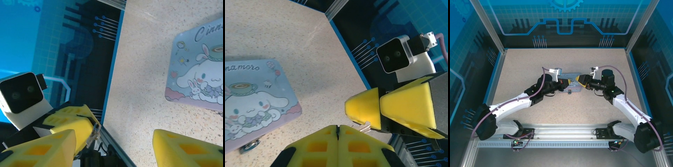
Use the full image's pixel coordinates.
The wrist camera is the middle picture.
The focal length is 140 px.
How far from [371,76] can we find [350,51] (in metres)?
0.184

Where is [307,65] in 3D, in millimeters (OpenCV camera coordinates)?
(-94, -58, 447)

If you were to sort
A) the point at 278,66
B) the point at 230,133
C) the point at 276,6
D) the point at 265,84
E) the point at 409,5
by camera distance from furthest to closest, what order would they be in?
the point at 409,5
the point at 276,6
the point at 278,66
the point at 265,84
the point at 230,133

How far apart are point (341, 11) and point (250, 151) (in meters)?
0.751

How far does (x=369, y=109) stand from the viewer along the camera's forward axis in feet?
0.568

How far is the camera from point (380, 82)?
2.220 feet

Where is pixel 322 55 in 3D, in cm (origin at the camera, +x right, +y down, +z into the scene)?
(-5.6, -10.9, 53.0)

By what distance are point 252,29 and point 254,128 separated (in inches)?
11.47

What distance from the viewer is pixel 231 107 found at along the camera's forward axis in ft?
0.615

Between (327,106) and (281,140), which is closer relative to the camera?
(281,140)

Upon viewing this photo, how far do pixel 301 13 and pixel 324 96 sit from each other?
15.00 inches

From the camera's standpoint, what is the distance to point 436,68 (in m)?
0.529

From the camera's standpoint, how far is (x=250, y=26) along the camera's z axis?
1.199 ft

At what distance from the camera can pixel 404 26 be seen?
0.574 m

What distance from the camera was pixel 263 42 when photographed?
369 mm

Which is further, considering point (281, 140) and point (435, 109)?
point (281, 140)

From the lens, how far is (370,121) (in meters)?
0.170
